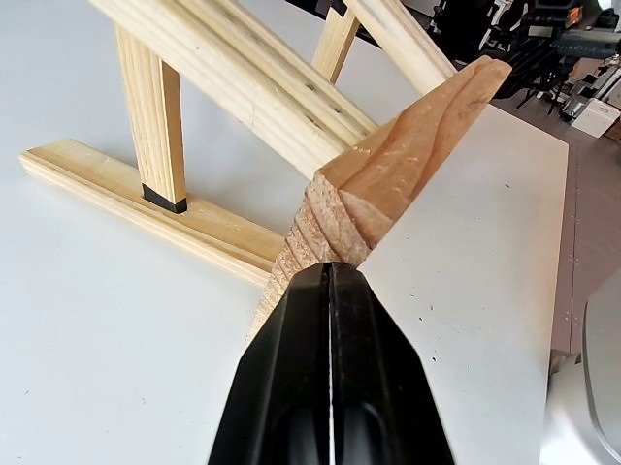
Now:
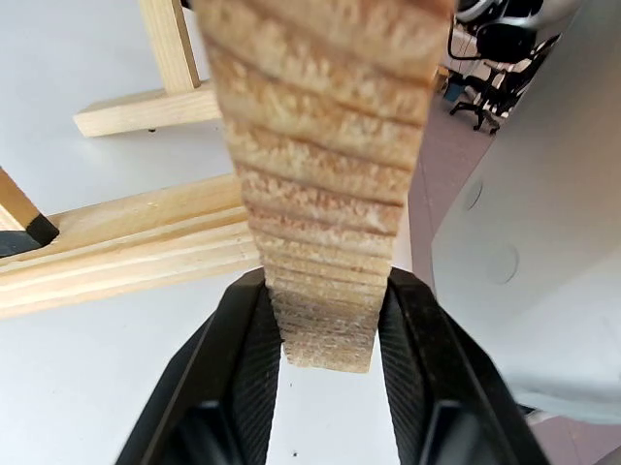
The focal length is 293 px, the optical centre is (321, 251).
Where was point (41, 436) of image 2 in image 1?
[223, 336]
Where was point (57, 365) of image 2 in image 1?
[243, 292]
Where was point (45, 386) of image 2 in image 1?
[232, 303]
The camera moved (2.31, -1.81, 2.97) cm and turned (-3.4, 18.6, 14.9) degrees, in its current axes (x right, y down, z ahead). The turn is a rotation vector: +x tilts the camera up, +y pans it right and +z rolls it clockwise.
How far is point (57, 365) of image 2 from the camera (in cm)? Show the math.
Match in image 1: (243, 292)
Lens distortion: small
Without the rotation = (243, 292) rotated by (3.4, -18.6, -14.9) degrees = (143, 314)
Parallax in x = 143 - 57 = 86 px
Pixels from centre = 143 - 321 = -178 px
Depth = (focal length * move right - pixels from centre * move ahead) / parallax = (293 * 2.31 - (-178) * 2.97) / 86 = (676.83 - (-528.66)) / 86 = 1205.49 / 86 = 14.0 cm
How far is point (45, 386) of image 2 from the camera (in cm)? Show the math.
Match in image 1: (232, 303)
Lens distortion: small
Without the rotation = (232, 303) rotated by (3.4, -18.6, -14.9) degrees = (133, 330)
Parallax in x = 133 - 45 = 88 px
Pixels from centre = 133 - 321 = -188 px
Depth = (focal length * move right - pixels from centre * move ahead) / parallax = (293 * 2.31 - (-188) * 2.97) / 88 = (676.83 - (-558.36)) / 88 = 1235.19 / 88 = 14.0 cm
